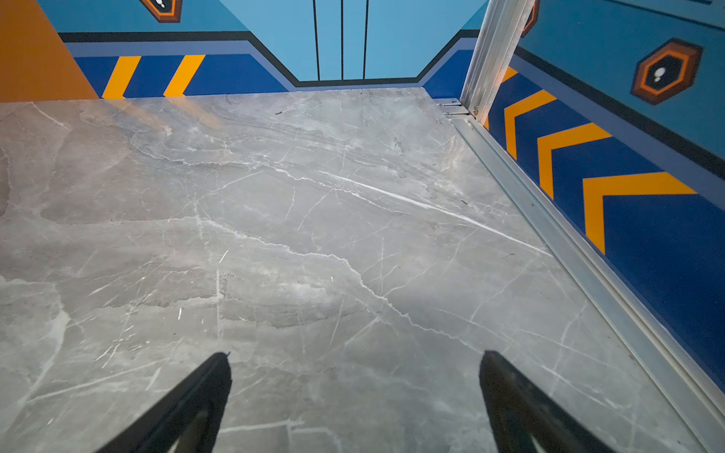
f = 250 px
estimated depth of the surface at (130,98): 379 mm
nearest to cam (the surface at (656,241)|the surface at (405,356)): The surface at (405,356)
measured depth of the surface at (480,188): 272 mm
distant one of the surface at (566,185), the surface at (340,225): The surface at (566,185)
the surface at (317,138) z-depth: 324 mm
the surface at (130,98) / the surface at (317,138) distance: 302 mm
